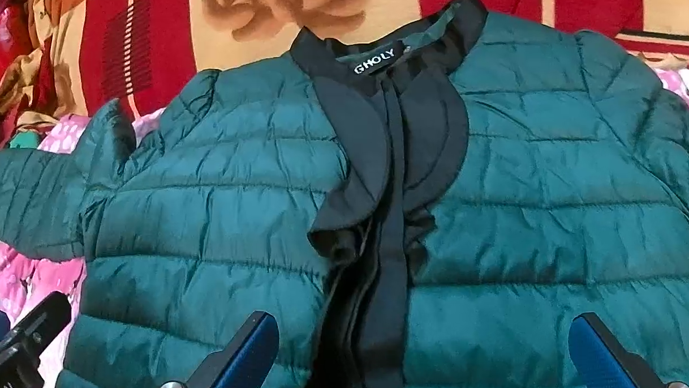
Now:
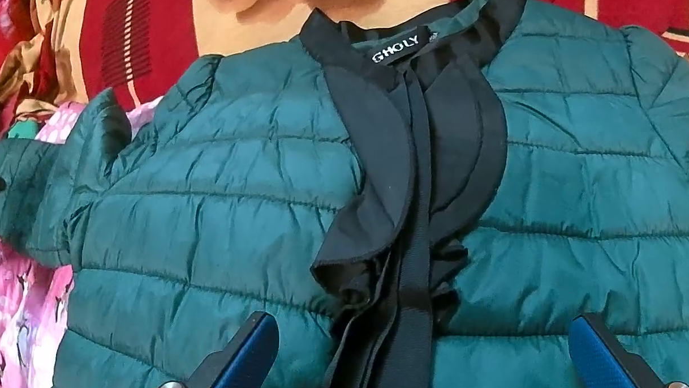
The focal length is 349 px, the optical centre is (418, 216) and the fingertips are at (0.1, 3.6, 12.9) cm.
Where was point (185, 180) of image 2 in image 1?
[195, 175]
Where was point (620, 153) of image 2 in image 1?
[569, 139]
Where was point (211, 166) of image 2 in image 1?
[218, 162]
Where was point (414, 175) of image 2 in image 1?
[390, 161]
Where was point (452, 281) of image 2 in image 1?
[422, 240]
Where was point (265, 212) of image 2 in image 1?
[267, 196]
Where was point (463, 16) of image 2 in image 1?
[433, 31]
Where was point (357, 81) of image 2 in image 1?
[342, 88]
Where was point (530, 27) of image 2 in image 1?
[491, 37]
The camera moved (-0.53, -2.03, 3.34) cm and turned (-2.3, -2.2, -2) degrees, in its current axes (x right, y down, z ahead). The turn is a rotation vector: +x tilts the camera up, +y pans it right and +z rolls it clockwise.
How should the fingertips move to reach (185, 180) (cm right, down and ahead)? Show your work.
Same point in image 1: (195, 175)
Lens distortion: significant, but it mostly cancels in the depth
Without the rotation = (195, 175) rotated by (2.3, 2.2, 2) degrees = (214, 154)
Shift in x = 214 − 185 = 29 px
Pixels from centre = 214 − 418 = -204 px
Depth = (focal length × move right − pixels from centre × move ahead) ÷ shift = (349 × (-0.53) − (-204) × 3.34) ÷ 29 = (-184.97 − (-681.36)) ÷ 29 = 496.39 ÷ 29 = 17.1 cm
Right of the camera ≈ -13.6 cm
Down from the camera ≈ -2.1 cm
Offset = (right, down, depth) − fingertips = (-13.6, -2.1, 17.1) − (0.1, 3.6, 12.9) = (-13.7, -5.7, 4.2) cm
Between the fingers? no
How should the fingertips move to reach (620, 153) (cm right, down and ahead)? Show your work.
Same point in image 1: (569, 139)
Lens distortion: too large to triangulate
Depth ≈ 17.2 cm
Right of the camera ≈ 11.5 cm
Down from the camera ≈ -3.6 cm
Offset = (right, down, depth) − fingertips = (11.5, -3.6, 17.2) − (0.1, 3.6, 12.9) = (11.4, -7.2, 4.3) cm
Between the fingers? no
